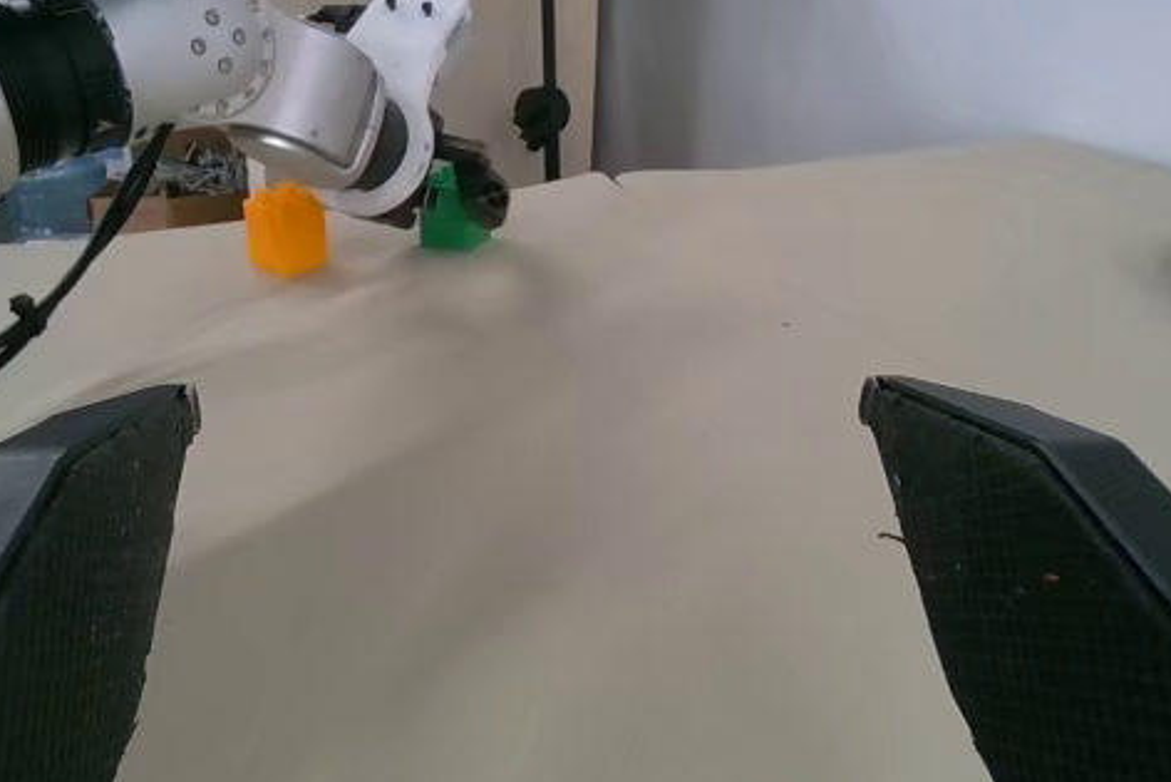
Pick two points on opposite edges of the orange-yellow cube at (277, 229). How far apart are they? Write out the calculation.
Physical span ≈ 4.4 cm
Endpoints: (246, 229), (326, 229)
Span in the image = 326 − 246 = 80 px
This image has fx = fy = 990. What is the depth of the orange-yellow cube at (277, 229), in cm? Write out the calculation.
Depth = focal length × physical span / span in the image = 990 × 4.4 / 80 = 54.5 cm
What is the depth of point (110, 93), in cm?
34.4
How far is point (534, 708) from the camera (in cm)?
25.6
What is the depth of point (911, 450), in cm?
9.6
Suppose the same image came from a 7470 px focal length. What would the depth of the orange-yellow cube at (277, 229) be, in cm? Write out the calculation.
Depth = focal length × physical span / span in the image = 7470 × 4.4 / 80 = 410.9 cm
